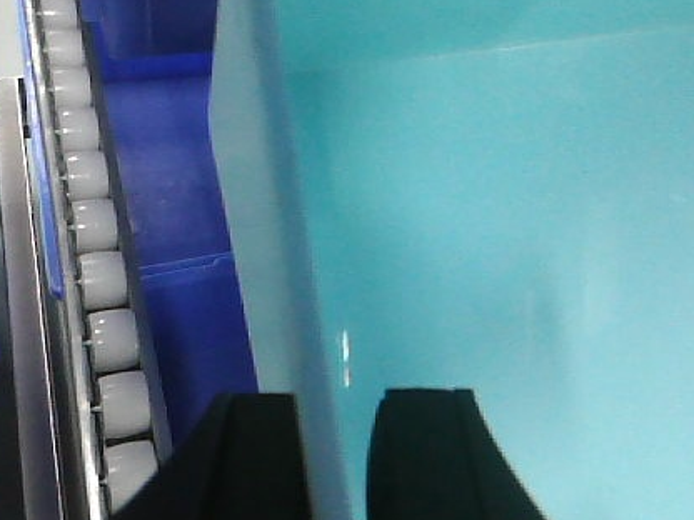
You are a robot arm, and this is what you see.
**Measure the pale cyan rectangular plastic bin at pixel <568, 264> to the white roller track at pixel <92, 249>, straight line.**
0.287 metres

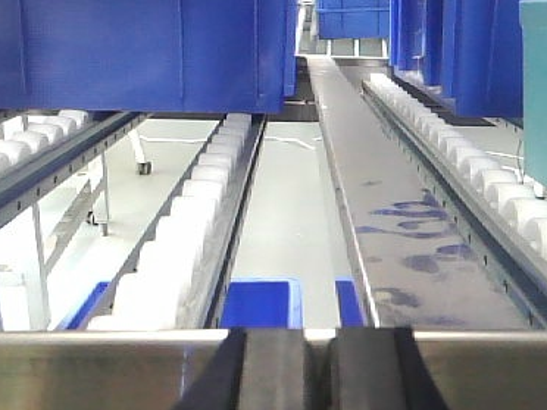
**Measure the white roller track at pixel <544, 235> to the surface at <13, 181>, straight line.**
0.322 metres

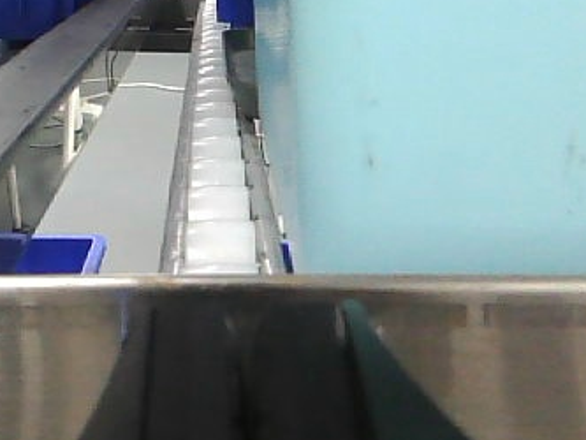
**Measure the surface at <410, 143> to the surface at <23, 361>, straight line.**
0.108 metres

